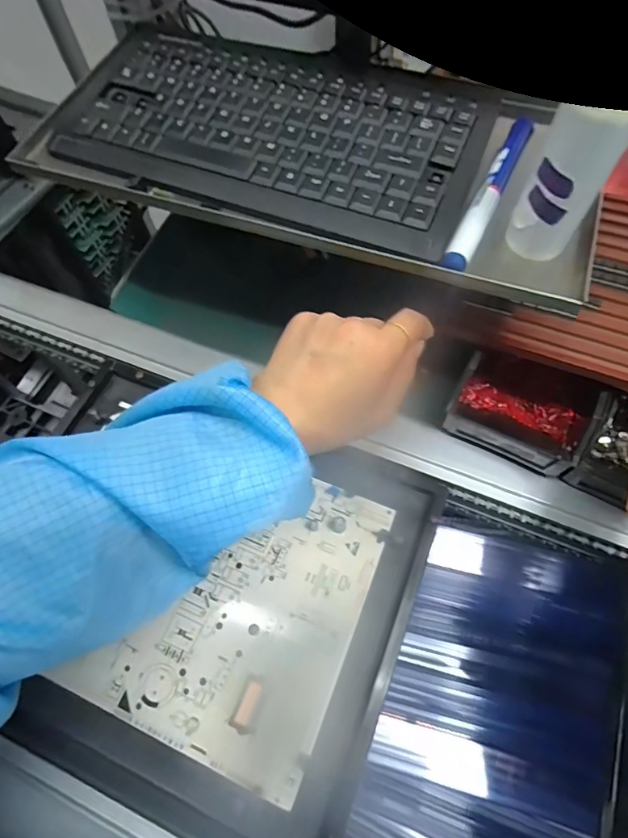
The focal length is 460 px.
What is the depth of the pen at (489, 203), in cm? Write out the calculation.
Opposite edges: (527, 118), (450, 270)
Real span across the line of sight ≈ 11.2 cm
Apparent span = √((527 - 450)² + (270 - 118)²) = 170 px
Depth = focal length × real span / apparent span = 460 × 11.2 / 170 = 30.3 cm
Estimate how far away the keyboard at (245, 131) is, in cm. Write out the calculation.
Opposite edges: (59, 120), (459, 220)
Real span across the line of sight ≈ 29.8 cm
Apparent span = √((459 - 59)² + (220 - 120)²) = 412 px
Depth = focal length × real span / apparent span = 460 × 29.8 / 412 = 33.3 cm
